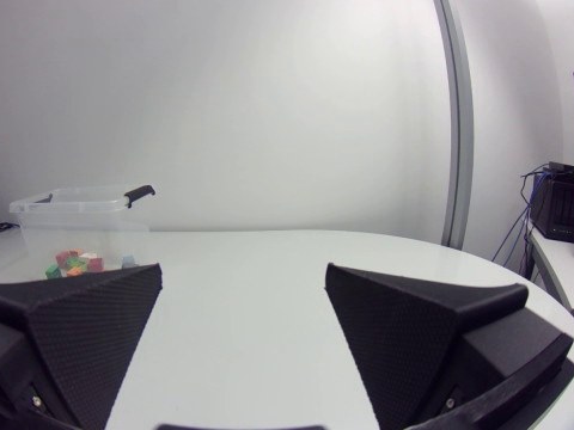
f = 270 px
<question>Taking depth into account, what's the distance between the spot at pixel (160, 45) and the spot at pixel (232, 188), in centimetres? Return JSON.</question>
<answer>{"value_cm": 49.8}</answer>
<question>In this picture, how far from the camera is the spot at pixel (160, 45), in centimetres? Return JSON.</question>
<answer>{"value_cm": 63.4}</answer>
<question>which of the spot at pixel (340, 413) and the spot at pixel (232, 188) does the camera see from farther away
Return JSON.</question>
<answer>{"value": "spot at pixel (232, 188)"}</answer>
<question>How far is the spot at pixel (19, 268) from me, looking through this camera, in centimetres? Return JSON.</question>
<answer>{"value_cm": 41.3}</answer>
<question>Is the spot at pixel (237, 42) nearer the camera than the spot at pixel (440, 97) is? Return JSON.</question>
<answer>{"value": true}</answer>
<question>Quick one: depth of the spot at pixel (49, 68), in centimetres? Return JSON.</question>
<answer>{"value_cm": 57.1}</answer>
